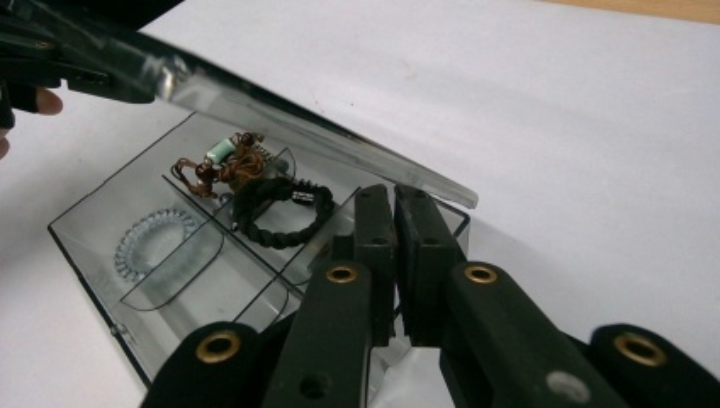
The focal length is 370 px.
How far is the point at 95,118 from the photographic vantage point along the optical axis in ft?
1.14

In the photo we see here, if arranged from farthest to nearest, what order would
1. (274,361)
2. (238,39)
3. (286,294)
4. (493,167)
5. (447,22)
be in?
(238,39), (447,22), (493,167), (286,294), (274,361)

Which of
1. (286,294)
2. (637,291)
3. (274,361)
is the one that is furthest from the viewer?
(286,294)

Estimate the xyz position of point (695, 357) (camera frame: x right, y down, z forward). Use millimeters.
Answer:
(125, 57, 137)

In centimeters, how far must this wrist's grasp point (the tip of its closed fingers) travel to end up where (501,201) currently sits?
10.6

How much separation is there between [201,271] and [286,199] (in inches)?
2.50

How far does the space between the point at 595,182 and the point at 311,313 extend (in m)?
0.18

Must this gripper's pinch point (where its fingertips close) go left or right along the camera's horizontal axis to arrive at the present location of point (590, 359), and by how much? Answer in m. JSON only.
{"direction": "right", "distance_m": 0.028}

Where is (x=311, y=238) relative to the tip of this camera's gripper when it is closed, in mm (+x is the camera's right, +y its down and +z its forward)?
(-35, 13, 89)

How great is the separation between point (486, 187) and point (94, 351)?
0.754 feet

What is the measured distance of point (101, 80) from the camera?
0.633 feet

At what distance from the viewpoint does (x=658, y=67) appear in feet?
0.74

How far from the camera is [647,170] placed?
186 millimetres

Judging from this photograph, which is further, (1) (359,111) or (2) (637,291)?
(1) (359,111)

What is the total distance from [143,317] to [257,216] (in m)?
0.08

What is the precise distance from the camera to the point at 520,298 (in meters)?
0.06

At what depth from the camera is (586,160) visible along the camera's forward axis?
198mm

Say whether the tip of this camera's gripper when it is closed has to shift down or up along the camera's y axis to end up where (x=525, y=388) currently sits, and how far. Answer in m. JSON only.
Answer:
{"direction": "down", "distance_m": 0.017}

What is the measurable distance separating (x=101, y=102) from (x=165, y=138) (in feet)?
0.41

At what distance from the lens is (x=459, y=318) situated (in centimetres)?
6.5

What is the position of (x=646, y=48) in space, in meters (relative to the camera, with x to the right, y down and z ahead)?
(0.186, -0.101, 0.238)

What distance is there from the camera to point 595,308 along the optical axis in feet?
0.51

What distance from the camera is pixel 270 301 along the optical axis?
0.19 m

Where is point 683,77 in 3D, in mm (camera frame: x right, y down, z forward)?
(191, -75, 216)

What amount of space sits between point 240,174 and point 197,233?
0.165 ft

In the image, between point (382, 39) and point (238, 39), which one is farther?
point (238, 39)

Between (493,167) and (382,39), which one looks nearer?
(493,167)
